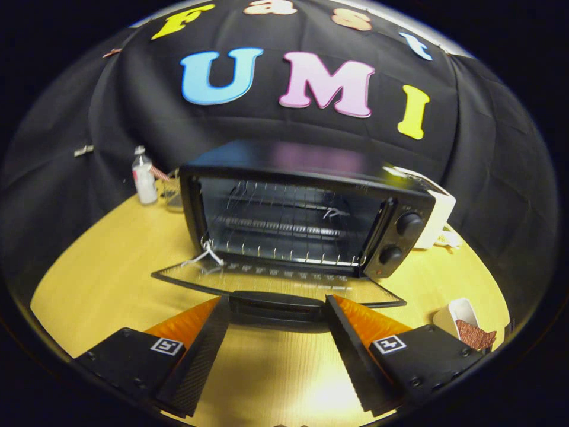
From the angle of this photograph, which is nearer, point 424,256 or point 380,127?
point 424,256

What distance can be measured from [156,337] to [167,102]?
2.719 feet

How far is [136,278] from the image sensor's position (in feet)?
0.819

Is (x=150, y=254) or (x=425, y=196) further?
(x=150, y=254)

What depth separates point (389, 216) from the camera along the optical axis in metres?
0.222

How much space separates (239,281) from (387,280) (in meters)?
0.261

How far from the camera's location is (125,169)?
0.629 metres

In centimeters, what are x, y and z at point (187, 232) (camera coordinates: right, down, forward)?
(-21.2, 4.5, 38.7)

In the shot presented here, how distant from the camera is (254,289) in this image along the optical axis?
0.889 feet

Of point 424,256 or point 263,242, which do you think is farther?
point 424,256

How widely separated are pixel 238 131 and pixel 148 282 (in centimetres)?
62.8

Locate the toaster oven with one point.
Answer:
(300, 207)

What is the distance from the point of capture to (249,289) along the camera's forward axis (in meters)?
0.269

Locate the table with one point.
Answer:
(99, 284)

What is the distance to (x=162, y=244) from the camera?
0.343 meters

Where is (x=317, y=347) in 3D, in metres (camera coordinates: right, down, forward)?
(0.045, 0.194, 0.186)

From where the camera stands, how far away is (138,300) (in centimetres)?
21.2

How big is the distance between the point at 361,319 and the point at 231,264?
9.15 inches

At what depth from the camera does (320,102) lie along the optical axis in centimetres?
60.4
